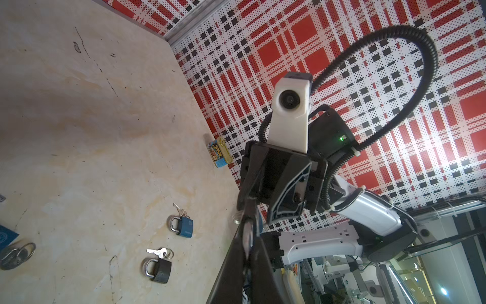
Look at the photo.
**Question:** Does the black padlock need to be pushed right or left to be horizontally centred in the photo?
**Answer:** right

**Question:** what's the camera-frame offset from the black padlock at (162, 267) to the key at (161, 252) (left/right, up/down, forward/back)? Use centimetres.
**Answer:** 1.2 centimeters left, 1.5 centimeters up and 1.7 centimeters forward

